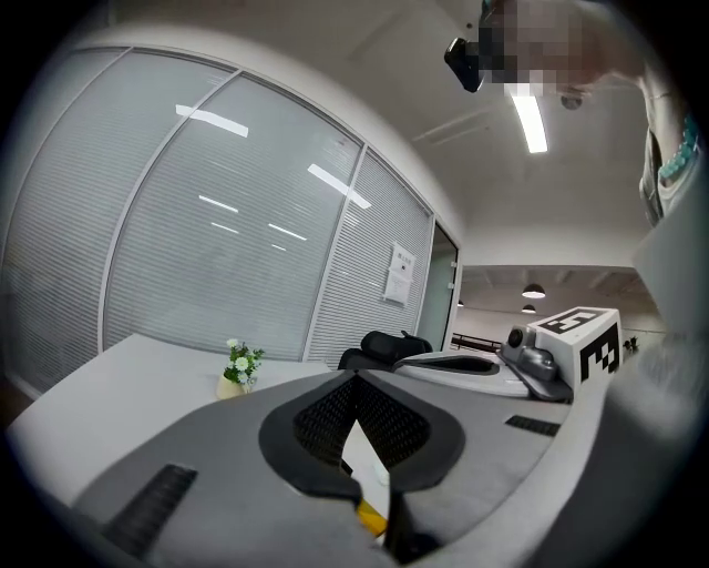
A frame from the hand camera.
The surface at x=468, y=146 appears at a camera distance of 5.3 ft.
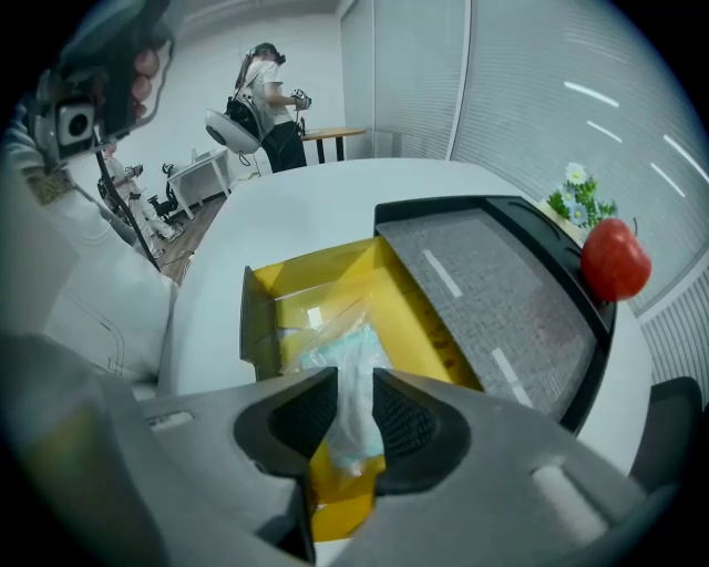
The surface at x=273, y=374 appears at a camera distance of 0.4 ft.
